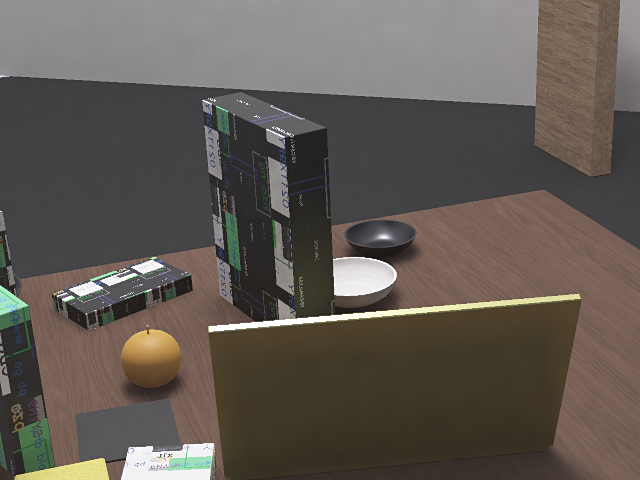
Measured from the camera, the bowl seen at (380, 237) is 1.6 meters away.
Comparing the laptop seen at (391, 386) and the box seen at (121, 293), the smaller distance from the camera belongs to the laptop.
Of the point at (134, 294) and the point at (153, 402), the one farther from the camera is the point at (134, 294).
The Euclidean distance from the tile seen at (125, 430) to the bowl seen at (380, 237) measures 0.6 meters.
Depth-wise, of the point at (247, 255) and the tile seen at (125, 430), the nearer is the tile seen at (125, 430).
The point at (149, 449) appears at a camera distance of 1.1 meters.
